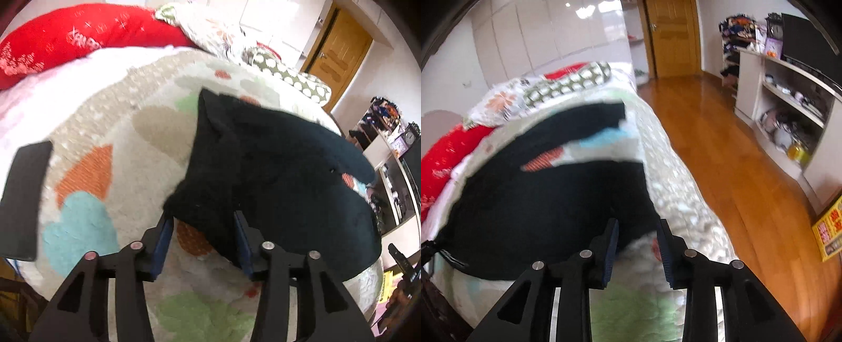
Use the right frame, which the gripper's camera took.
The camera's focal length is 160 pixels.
What is the distance between the camera and the pants near (539, 207)? [inches]
7.3
Given pixel (516, 265) and pixel (740, 93), return the one farther from the camera.
pixel (740, 93)
Range to pixel (598, 132)? [inches]
11.6
